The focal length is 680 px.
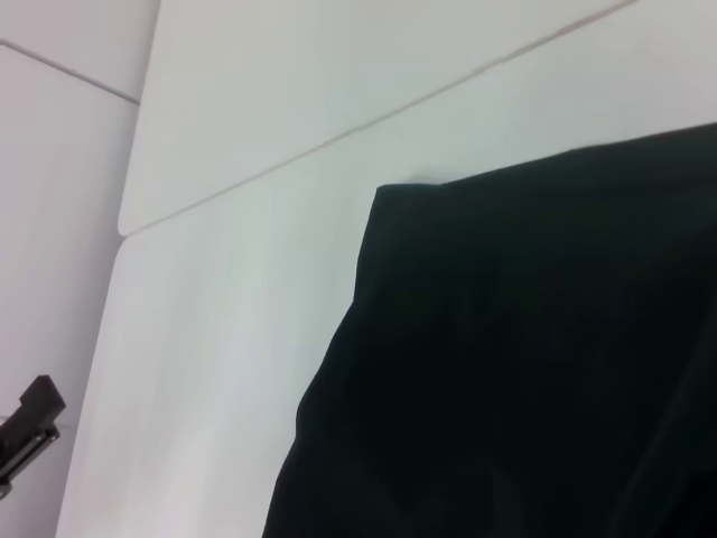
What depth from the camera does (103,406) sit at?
67.1cm

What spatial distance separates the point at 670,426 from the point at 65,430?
64.1 cm

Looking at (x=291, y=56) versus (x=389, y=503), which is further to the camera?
(x=291, y=56)

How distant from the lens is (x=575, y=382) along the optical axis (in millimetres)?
280

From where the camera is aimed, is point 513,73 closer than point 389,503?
No

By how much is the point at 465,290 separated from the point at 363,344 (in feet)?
0.18

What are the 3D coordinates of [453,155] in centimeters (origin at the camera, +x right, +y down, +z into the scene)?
(5.1, -6.8, 39.5)

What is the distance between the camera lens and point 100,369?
70.4cm

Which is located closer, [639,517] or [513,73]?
[639,517]

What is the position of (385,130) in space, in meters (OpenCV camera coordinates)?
(0.014, -0.093, 0.448)

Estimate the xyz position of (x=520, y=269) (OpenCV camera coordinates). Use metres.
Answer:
(0.073, -0.001, 0.319)

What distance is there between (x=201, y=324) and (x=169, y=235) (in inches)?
5.26

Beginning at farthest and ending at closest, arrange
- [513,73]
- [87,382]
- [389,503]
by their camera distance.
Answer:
[87,382] > [513,73] > [389,503]

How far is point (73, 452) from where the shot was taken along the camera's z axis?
0.70 meters

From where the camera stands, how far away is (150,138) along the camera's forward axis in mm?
767

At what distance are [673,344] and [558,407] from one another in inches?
2.02

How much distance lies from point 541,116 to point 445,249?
0.09 meters

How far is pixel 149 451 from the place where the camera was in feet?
1.89

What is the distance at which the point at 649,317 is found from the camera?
27.2cm

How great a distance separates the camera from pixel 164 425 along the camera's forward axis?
570mm

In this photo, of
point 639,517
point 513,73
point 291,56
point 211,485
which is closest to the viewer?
point 639,517

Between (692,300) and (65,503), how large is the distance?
2.069 ft

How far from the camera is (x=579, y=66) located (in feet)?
1.13
